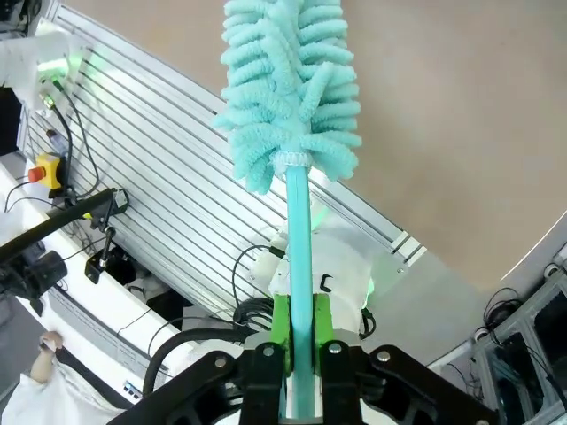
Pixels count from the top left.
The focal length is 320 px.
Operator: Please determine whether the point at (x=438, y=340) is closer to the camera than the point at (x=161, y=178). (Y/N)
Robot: N
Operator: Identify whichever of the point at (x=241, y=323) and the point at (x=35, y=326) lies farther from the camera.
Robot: Comparing the point at (x=241, y=323) with the point at (x=35, y=326), the object at greater depth is the point at (x=35, y=326).
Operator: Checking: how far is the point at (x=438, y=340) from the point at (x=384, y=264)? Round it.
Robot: The 3D distance between the point at (x=438, y=340) and the point at (x=384, y=264) comes to 1.29 m.
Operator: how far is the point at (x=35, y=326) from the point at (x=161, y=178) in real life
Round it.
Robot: Straight-line distance, the point at (x=161, y=178) to the point at (x=35, y=326): 2.16 m.
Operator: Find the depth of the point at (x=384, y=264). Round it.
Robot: The point at (x=384, y=264) has a depth from the camera of 0.56 m.
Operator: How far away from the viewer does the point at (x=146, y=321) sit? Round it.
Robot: Relative to the camera, the point at (x=146, y=321) sits at a depth of 0.67 m.
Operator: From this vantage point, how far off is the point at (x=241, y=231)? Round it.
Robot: Measured from the camera, the point at (x=241, y=231) is 0.62 m away.
